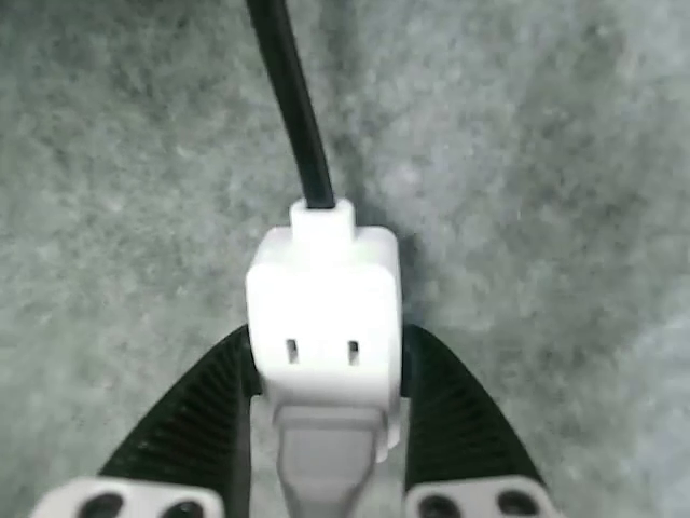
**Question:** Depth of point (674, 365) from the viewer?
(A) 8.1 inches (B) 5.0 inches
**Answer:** (B)

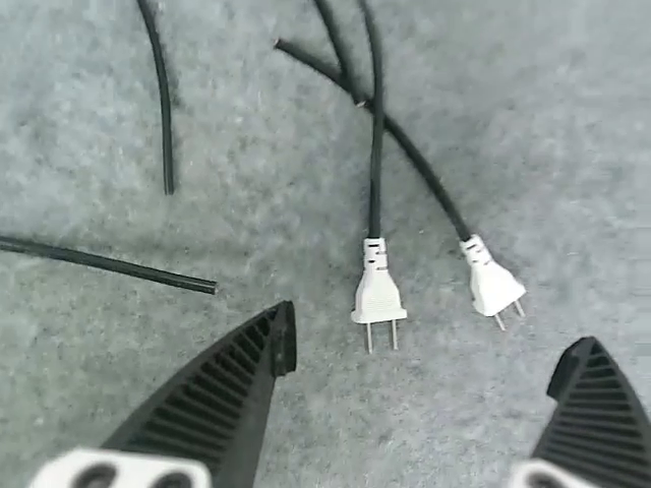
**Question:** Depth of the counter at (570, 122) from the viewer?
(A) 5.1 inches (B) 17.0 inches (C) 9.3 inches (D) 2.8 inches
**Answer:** (C)

